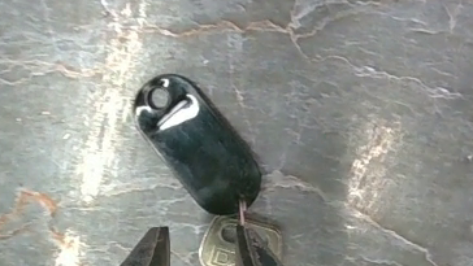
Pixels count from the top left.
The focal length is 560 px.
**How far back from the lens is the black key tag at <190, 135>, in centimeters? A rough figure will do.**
17 centimeters

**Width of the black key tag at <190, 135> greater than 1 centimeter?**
yep

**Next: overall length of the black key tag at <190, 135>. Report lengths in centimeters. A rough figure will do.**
5 centimeters

